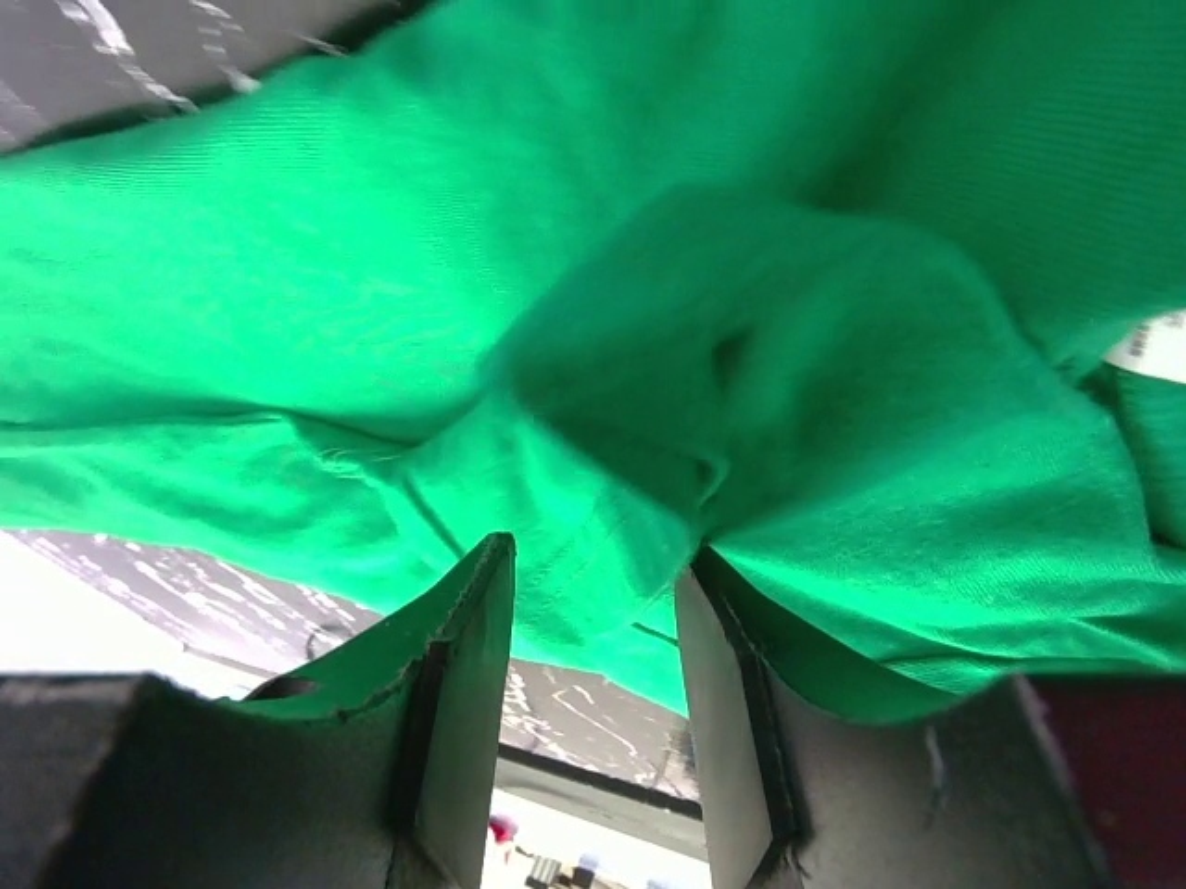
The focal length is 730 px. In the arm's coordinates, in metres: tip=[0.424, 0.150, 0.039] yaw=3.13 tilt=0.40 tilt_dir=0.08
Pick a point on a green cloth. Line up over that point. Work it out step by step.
Green cloth: at (619, 286)
Where the gripper would land: (624, 481)
Error right in the picture ~ -0.003 m
Error up in the picture ~ 0.050 m
Picture right, in the arm's axes = (cos(yaw), sin(yaw)) = (cos(3.13), sin(3.13)) = (-1.000, 0.012)
Picture up, in the arm's axes = (-sin(yaw), cos(yaw)) = (-0.012, -1.000)
Move = error right * picture right + error up * picture up = -0.003 * (-1.000, 0.012) + 0.050 * (-0.012, -1.000) = (0.002, -0.050) m
Target = tip + move = (0.424, 0.150) + (0.002, -0.050) = (0.426, 0.100) m
Length of the move = sqrt(0.002**2 + (-0.050)**2) = 0.050 m
Lined up to begin with (within 0.02 m)? 0.050 >= 0.02, so no
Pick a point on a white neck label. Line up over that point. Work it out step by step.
White neck label: at (1151, 350)
Where the gripper would land: (624, 481)
Error right in the picture ~ 0.072 m
Error up in the picture ~ 0.062 m
Picture right, in the arm's axes = (cos(yaw), sin(yaw)) = (cos(3.13), sin(3.13)) = (-1.000, 0.012)
Picture up, in the arm's axes = (-sin(yaw), cos(yaw)) = (-0.012, -1.000)
Move = error right * picture right + error up * picture up = 0.072 * (-1.000, 0.012) + 0.062 * (-0.012, -1.000) = (-0.073, -0.061) m
Target = tip + move = (0.424, 0.150) + (-0.073, -0.061) = (0.351, 0.089) m
Length of the move = sqrt((-0.073)**2 + (-0.061)**2) = 0.095 m
Lined up to begin with (within 0.02 m)? 0.095 >= 0.02, so no
